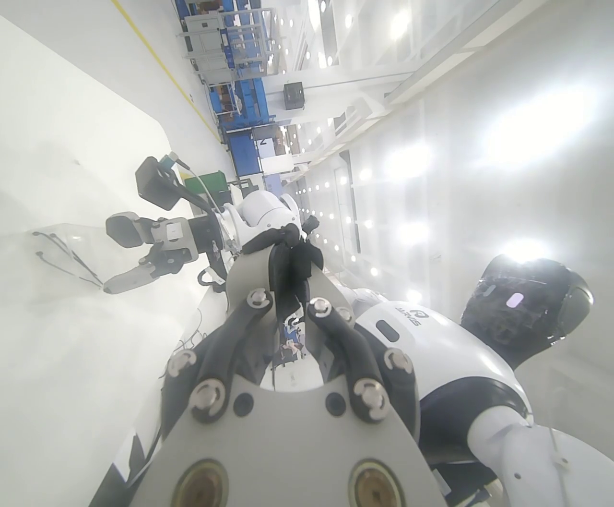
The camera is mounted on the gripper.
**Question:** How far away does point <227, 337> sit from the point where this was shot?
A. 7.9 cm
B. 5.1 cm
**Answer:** A.

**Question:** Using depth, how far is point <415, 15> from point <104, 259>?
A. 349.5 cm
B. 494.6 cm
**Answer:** B.

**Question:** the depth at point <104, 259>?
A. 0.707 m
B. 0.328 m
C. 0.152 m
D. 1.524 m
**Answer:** B.

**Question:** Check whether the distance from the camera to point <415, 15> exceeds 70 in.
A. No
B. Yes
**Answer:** B.

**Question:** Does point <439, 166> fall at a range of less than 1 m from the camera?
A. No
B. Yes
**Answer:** A.

